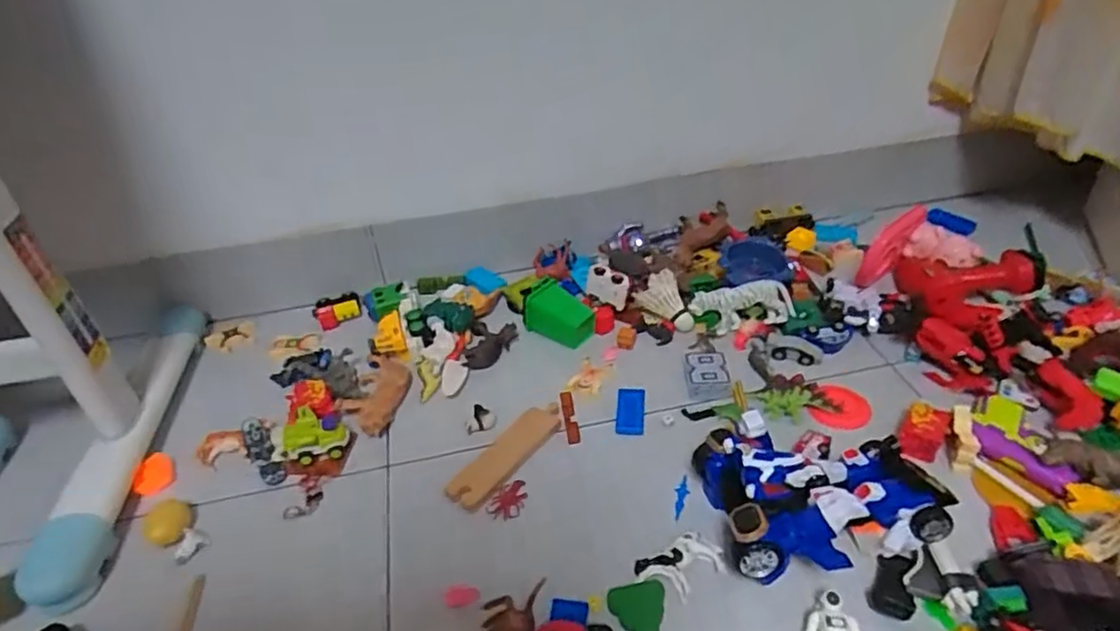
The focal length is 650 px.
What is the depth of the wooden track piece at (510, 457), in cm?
70.1
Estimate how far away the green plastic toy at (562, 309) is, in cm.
85.1
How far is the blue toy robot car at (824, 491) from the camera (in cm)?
57.8
